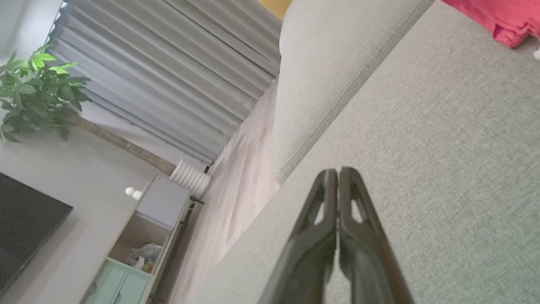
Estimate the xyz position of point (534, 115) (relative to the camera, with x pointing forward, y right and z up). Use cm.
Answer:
(15.6, 13.5, 1.9)

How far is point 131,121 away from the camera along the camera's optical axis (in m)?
4.102

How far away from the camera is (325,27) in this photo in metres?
0.839

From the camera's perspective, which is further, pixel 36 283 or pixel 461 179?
pixel 36 283

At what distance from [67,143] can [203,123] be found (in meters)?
1.249

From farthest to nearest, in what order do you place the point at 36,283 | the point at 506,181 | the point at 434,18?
the point at 36,283, the point at 434,18, the point at 506,181

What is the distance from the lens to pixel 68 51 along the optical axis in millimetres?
3804

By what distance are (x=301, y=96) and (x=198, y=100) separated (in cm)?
333.9

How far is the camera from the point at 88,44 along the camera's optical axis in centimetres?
375.5

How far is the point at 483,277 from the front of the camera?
0.460 ft

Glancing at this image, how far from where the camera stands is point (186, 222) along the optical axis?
11.310 ft

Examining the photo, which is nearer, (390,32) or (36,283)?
(390,32)

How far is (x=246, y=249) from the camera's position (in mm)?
434

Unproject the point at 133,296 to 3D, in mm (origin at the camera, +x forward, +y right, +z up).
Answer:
(2254, -811, -873)

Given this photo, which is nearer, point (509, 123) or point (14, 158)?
point (509, 123)

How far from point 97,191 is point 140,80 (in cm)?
128.9

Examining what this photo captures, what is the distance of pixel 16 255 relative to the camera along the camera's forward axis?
2389mm

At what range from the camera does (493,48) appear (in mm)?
210

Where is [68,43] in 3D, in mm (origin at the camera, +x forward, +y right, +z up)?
(3763, -1949, 1068)

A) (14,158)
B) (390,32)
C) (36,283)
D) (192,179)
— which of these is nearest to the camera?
(390,32)

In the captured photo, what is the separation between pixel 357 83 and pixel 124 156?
342.7 cm

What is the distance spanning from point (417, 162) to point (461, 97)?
0.174 ft

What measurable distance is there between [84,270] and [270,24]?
2.576m
